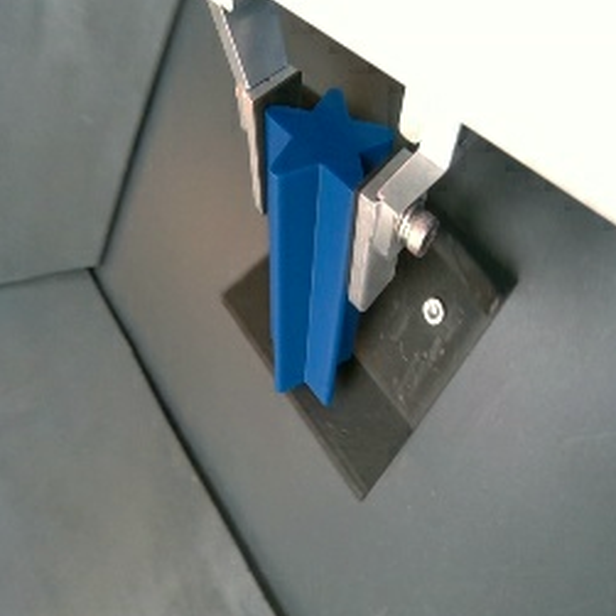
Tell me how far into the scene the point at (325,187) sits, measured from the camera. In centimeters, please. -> 12.6 cm
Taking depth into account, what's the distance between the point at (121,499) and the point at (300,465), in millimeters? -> 147 mm
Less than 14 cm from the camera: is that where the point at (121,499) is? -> No
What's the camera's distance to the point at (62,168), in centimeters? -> 31.9 cm
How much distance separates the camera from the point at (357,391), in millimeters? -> 213 mm
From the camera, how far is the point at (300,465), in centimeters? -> 25.6 cm
